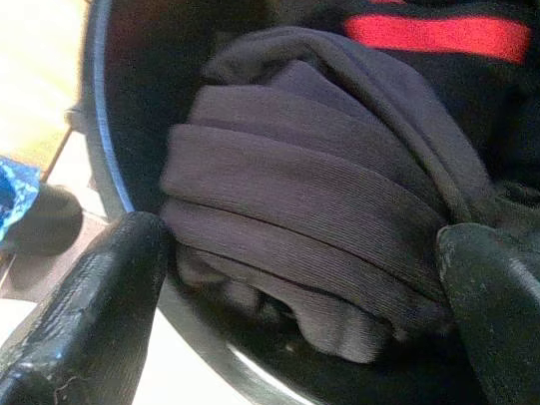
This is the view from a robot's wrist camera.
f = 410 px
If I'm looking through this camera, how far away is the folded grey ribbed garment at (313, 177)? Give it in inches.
3.8 inches from the camera.
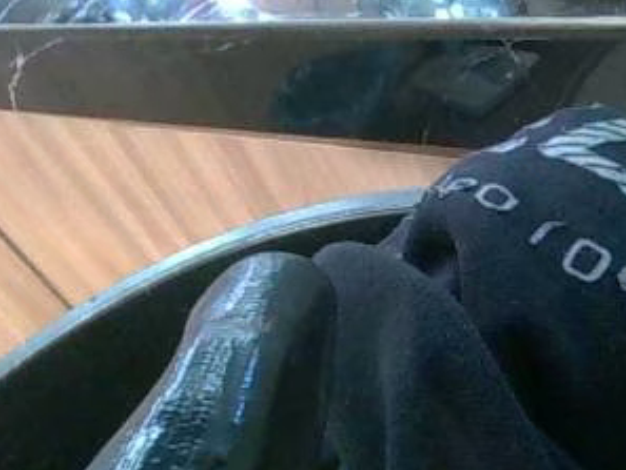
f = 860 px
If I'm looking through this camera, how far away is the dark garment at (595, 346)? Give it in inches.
4.8 inches from the camera.
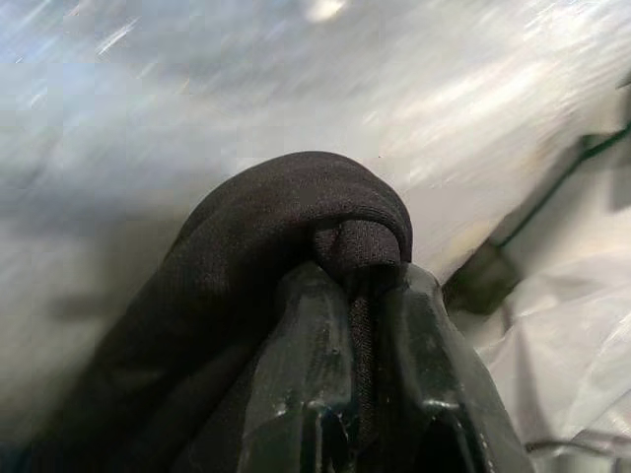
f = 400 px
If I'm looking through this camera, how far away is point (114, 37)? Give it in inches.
4.3 inches from the camera.
